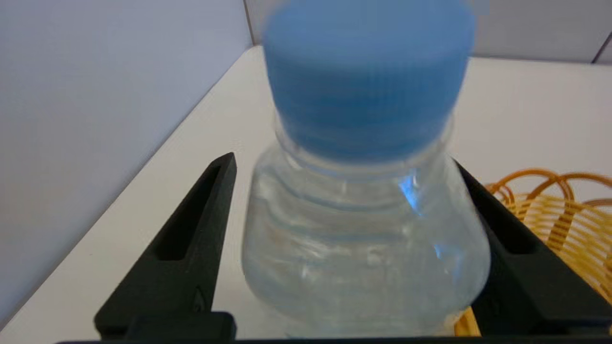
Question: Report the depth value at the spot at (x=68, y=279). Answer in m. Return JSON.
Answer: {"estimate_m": 0.210}

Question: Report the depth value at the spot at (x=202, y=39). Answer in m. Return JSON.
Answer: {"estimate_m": 0.332}

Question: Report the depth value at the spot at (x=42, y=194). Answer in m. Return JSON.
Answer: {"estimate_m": 0.206}

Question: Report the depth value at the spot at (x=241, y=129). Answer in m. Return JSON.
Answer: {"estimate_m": 0.308}

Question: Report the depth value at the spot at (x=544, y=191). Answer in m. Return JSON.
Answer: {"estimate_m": 0.185}

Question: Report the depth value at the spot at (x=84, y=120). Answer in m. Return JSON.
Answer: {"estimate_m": 0.224}

